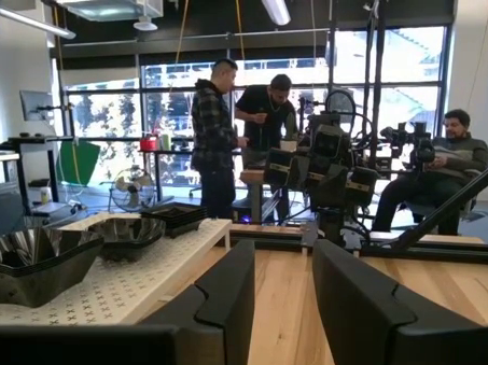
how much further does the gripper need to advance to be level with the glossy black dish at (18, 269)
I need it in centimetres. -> 10.9
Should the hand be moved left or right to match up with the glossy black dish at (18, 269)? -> left
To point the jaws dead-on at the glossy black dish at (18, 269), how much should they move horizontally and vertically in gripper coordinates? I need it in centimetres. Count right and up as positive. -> [-17.2, -7.2]
